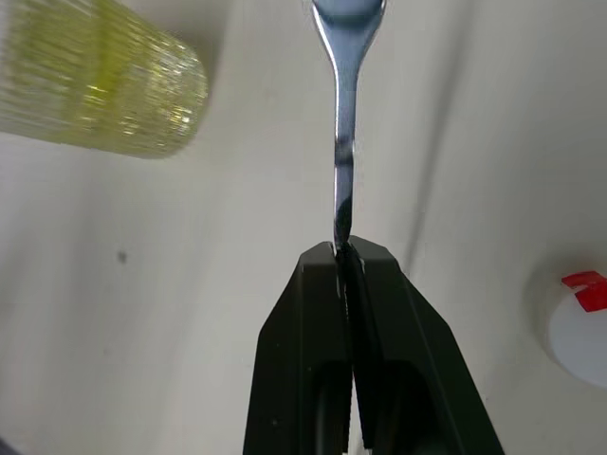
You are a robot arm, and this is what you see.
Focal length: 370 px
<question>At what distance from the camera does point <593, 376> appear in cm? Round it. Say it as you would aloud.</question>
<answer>Fourteen centimetres</answer>
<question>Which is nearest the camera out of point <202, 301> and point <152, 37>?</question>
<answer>Point <152, 37></answer>
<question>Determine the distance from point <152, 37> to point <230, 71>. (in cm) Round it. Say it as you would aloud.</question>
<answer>Four centimetres</answer>
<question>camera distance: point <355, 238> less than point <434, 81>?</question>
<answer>Yes</answer>
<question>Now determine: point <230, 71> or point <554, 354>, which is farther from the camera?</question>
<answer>Point <230, 71></answer>
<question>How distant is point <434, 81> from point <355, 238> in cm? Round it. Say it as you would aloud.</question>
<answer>Ten centimetres</answer>
